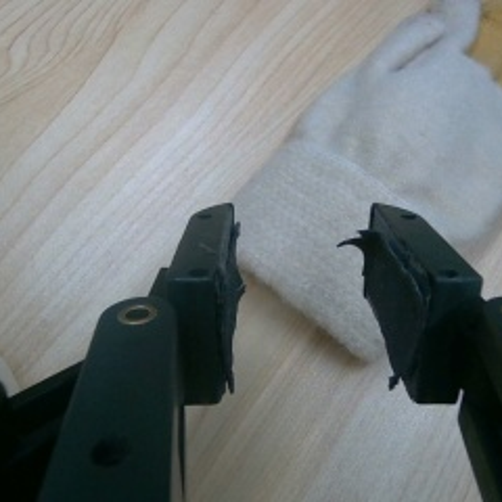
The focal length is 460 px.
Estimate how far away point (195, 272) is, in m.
0.081
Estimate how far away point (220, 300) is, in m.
0.082
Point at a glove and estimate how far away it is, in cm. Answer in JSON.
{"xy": [417, 139], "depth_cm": 18.0}
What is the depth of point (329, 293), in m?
0.147
